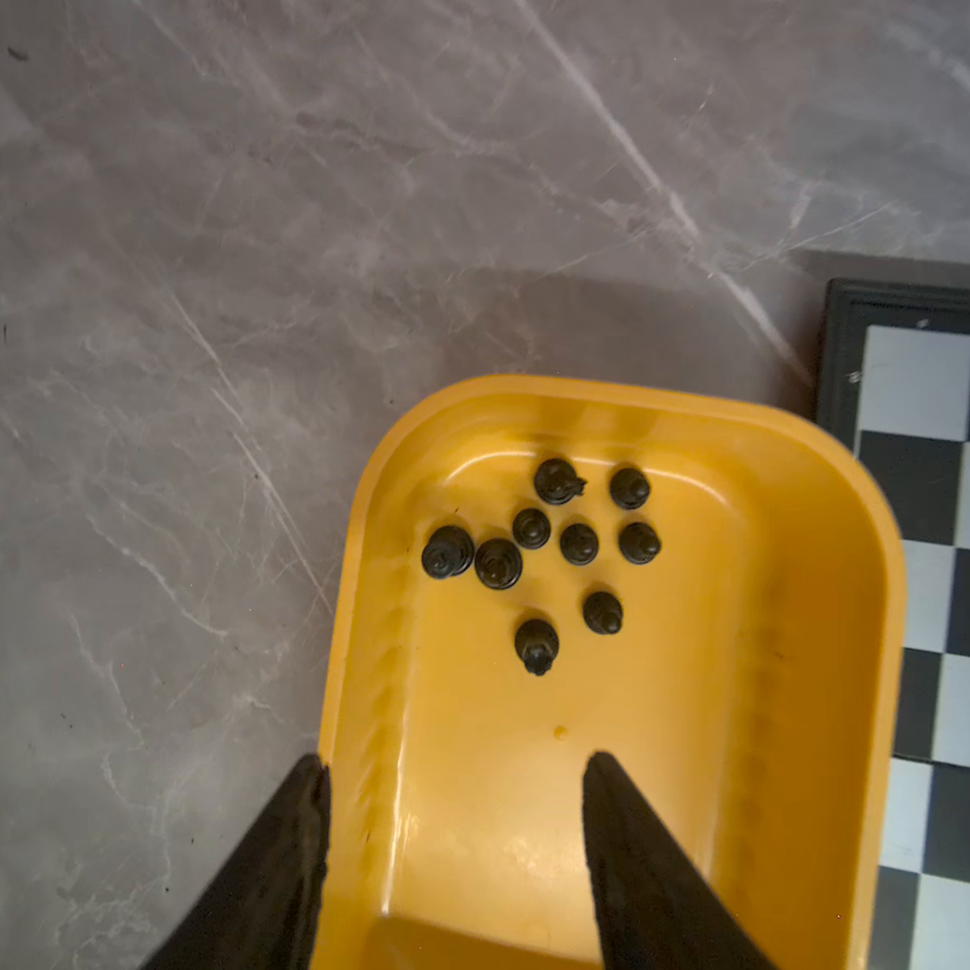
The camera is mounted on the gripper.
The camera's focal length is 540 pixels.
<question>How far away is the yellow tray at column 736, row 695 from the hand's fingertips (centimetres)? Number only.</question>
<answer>16.3</answer>
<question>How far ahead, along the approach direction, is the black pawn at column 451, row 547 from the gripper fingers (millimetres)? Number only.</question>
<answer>107</answer>
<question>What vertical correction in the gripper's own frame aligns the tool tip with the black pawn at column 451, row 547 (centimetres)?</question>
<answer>down 2.5</answer>
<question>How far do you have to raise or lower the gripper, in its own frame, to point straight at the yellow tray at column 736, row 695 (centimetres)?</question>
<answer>down 7.9</answer>
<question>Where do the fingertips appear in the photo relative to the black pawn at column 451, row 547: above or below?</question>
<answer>below</answer>
